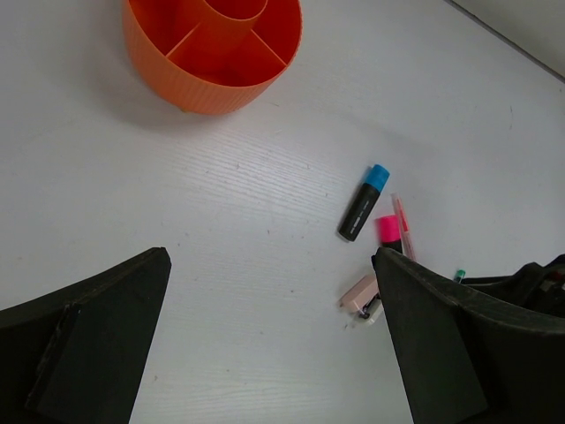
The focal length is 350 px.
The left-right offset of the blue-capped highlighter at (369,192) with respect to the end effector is 11.3 centimetres right.
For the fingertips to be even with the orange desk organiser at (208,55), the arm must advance 22.3 centimetres.
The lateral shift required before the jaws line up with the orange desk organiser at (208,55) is 6.1 centimetres left.
